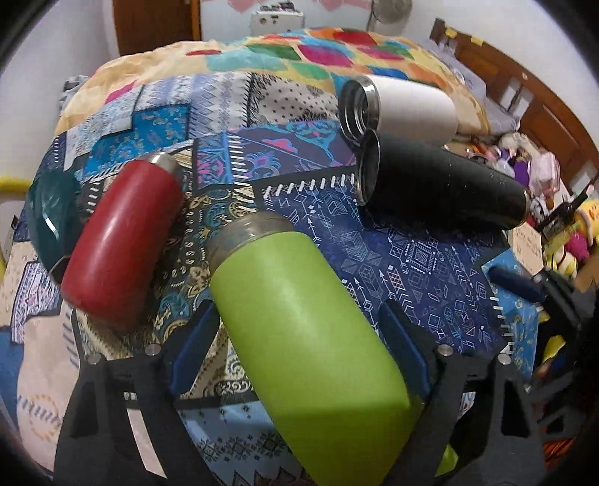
**Question:** Tell me the distance between point <187, 198> and point <375, 149>. In cm, please. No need to be exact. Tell me briefly.
**Answer:** About 16 centimeters apart.

**Question:** Straight-line distance, point <268, 60> to point <312, 309>? In cm, please. No need to be exact. Answer in a sentence.
**Answer:** It's about 55 centimeters.

**Question:** What's the depth to point <312, 309>? In cm, please. No need to be exact. Tell me briefly.
**Answer:** Roughly 8 centimeters.

**Question:** So how much further back is point <375, 149> than point <220, 351>, then? In cm, please. No need to be exact. Tell me briefly.
**Answer:** Roughly 3 centimeters.

**Question:** Which is closer to the camera if you compare point <187, 198> and point <268, 60>? Tell me briefly.
**Answer:** Point <187, 198>, by the look of it.

